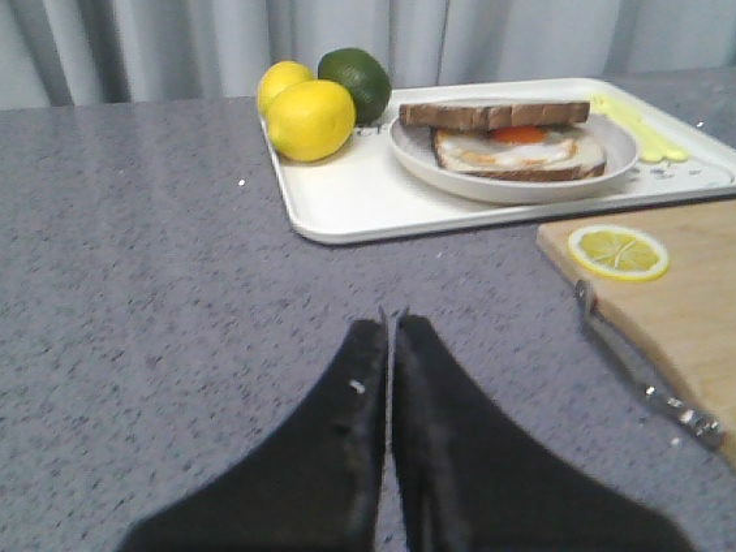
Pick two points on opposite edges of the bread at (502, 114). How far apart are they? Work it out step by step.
Actual span ≈ 15.4 cm
Endpoints: (399, 114), (588, 114)
Span in the image = 588 − 399 = 189 px
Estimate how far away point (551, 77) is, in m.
0.794
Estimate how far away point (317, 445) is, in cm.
7.1
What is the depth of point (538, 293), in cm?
38.5
